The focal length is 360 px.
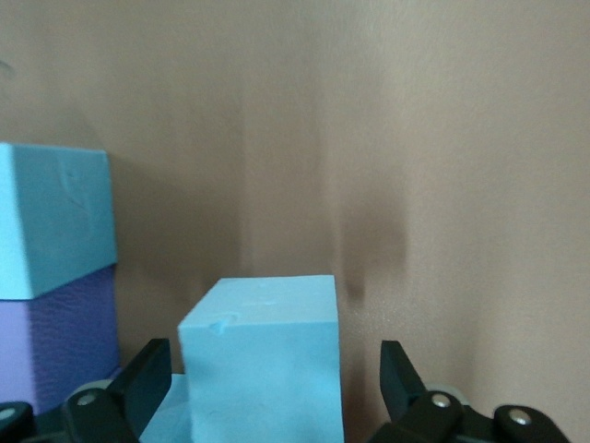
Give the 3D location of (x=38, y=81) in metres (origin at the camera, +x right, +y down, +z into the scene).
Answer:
(-0.133, -0.074, 0.182)

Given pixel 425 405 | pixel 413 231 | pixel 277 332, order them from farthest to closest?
pixel 413 231 > pixel 277 332 > pixel 425 405

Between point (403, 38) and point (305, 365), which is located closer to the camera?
point (305, 365)

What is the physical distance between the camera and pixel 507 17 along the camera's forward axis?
0.163m

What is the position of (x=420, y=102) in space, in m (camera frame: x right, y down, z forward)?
(0.059, -0.059, 0.171)

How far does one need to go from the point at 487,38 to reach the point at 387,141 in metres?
0.065

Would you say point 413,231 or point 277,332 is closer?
point 277,332

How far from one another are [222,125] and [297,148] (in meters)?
0.039

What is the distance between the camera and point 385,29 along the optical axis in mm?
167

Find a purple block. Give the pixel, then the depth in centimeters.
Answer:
[69, 341], 15.8 centimeters

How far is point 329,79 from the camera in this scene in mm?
172

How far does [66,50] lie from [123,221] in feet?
0.295

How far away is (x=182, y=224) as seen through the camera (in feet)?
0.617

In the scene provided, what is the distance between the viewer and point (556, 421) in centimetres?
19.1

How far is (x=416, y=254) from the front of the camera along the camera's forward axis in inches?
7.15

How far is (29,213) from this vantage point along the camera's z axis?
0.133 m

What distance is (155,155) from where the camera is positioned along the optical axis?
0.184 metres

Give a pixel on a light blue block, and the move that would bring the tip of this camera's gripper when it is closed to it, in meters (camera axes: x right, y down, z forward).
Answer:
[50,217], offset (-0.090, -0.066, -0.021)

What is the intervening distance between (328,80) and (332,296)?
102 millimetres
